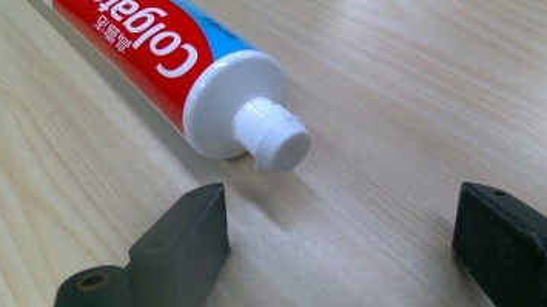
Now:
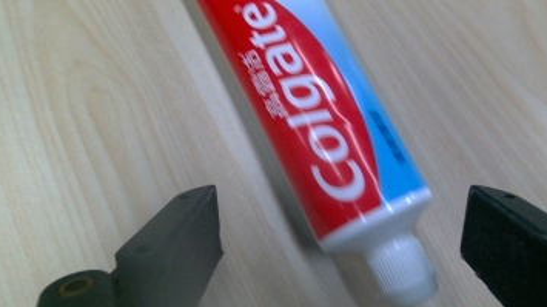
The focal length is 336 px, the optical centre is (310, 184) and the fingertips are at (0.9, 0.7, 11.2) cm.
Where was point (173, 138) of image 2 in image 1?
[59, 130]
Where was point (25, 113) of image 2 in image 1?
out of view
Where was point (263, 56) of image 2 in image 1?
[108, 14]
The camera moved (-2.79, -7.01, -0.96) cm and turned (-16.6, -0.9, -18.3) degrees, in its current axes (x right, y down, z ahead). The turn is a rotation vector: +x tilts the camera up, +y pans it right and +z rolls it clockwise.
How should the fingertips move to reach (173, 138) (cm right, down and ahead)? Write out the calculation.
Same point in image 1: (59, 130)
Lens distortion: small
Corrected for the turn = (59, 130) rotated by (16.6, 0.9, 18.3) degrees = (84, -64)
Shift in y = -64 - 138 = -202 px
Pixels from centre = -64 - 184 = -248 px
Depth = (focal length · move down - pixels from centre · move ahead) / shift = (336 · (-7.01) - (-248) · (-0.96)) / (-202) = (-2355.36 - 238.08) / (-202) = -2593.44 / (-202) = 12.8 cm
Right of the camera = (x - centre x) · depth / focal length = (173 - 310) · 12.8 / 336 = -5.2 cm
Down from the camera = (y - centre y) · depth / focal length = (138 - 184) · 12.8 / 336 = -1.8 cm
From the fingertips = (right, down, depth) - fingertips = (-5.2, -1.8, 12.8) - (0.9, 0.7, 11.2) = (-6.1, -2.5, 1.6) cm
Would closing now pinch that exact spot? no
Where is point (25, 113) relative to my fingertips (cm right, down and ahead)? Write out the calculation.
Same point in image 1: out of view, so can't triangulate
Depth ≈ 12.2 cm
Right of the camera ≈ -10.5 cm
Down from the camera ≈ -2.6 cm
From the fingertips = (right, down, depth) - fingertips = (-10.5, -2.6, 12.2) - (0.9, 0.7, 11.2) = (-11.4, -3.3, 1.0) cm
Would closing now pinch that exact spot? no
